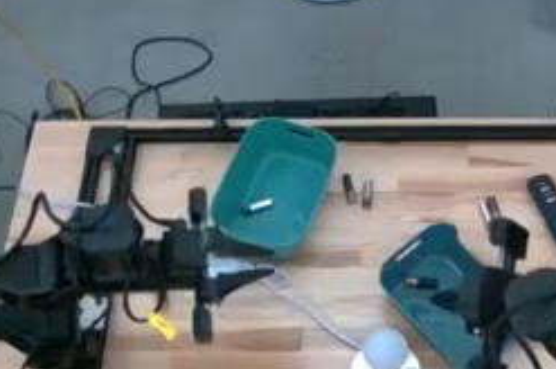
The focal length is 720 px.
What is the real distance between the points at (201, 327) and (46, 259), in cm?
18.7
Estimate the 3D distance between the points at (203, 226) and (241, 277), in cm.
8.1
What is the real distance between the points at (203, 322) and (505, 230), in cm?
35.0
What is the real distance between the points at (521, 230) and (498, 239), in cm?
3.2
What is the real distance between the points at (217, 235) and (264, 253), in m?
0.062
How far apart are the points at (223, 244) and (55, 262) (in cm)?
18.5
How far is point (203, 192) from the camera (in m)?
0.849
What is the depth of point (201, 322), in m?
0.806
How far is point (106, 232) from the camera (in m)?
0.744
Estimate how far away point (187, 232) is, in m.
0.782
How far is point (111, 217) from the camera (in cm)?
75.3
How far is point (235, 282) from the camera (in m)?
0.843
